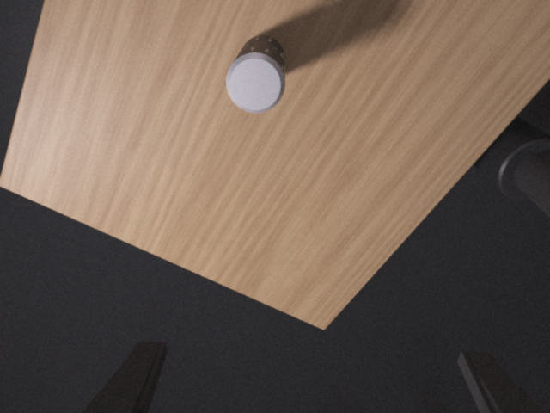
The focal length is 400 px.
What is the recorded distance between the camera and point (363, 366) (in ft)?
6.575

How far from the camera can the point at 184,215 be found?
57.8 centimetres

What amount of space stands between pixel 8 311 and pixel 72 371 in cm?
46.5

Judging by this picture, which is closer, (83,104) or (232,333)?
(83,104)

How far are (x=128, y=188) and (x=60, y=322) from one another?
1678mm

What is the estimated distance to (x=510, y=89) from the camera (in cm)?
48.0

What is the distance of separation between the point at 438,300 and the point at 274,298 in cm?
137.1

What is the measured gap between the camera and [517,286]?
1.730m

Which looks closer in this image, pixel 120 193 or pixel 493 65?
pixel 493 65

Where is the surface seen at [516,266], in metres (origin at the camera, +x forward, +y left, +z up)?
(1.675, -1.019, -0.252)

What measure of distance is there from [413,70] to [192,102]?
27.1 cm

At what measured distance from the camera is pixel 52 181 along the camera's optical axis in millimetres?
556

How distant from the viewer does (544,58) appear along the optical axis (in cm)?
46.2

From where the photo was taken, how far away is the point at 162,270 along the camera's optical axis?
173.2 cm

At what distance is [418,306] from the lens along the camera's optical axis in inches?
70.85

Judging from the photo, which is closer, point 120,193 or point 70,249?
point 120,193

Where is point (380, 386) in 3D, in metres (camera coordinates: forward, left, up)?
(2.079, -0.551, -0.942)

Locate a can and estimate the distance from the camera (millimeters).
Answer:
(257, 75), 348 millimeters
